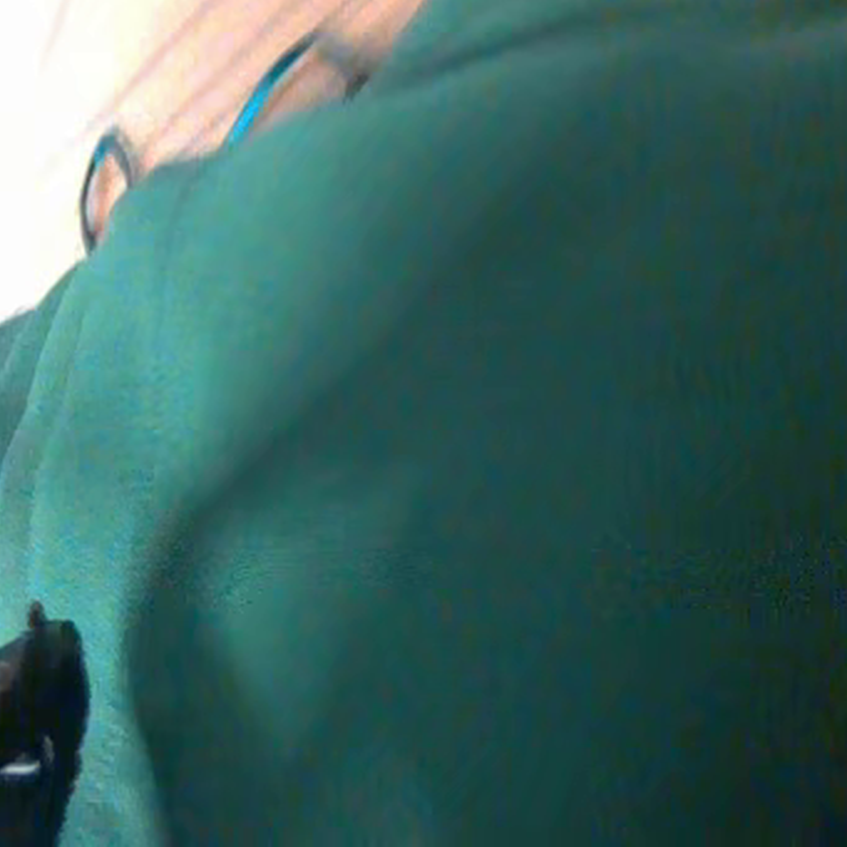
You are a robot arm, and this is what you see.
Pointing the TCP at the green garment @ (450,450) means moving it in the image up.
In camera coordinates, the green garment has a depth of 8 cm.
